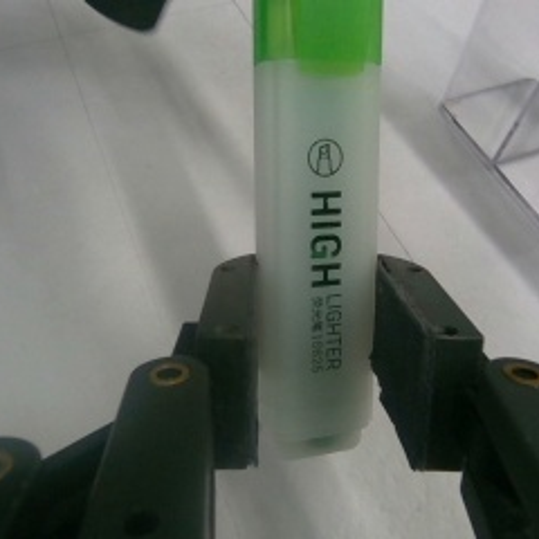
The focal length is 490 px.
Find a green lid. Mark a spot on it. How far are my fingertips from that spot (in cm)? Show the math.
Where the fingertips would meet: at (311, 297), depth ≈ 11.2 cm
Green lid: at (317, 32), depth ≈ 7.4 cm
Ahead = object depth - fingertip depth = 7.4 - 11.2 = -3.8 cm
Right of the fingertips ≈ -0.2 cm
Down from the fingertips ≈ -4.3 cm
Straight-line distance = sqrt(ahead^2 + right^2 + down^2) = sqrt((-3.8)^2 + (-0.2)^2 + (-4.3)^2) = 5.7 cm
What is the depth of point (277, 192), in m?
0.081
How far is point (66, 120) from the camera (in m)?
0.210
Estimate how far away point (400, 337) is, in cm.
8.1
